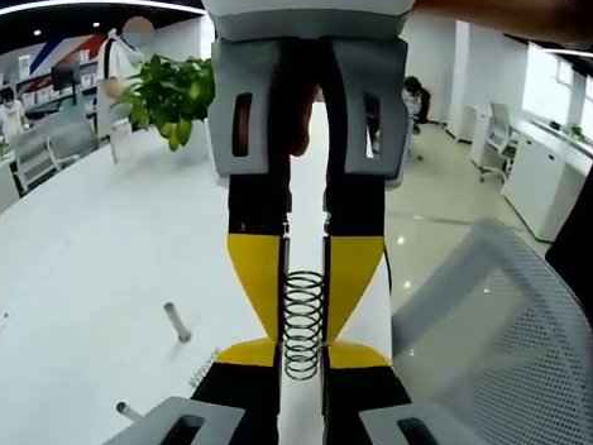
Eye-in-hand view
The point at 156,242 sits forty-two centimetres from the camera.
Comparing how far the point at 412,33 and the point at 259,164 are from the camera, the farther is the point at 412,33.
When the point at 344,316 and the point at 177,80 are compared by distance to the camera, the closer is the point at 344,316.
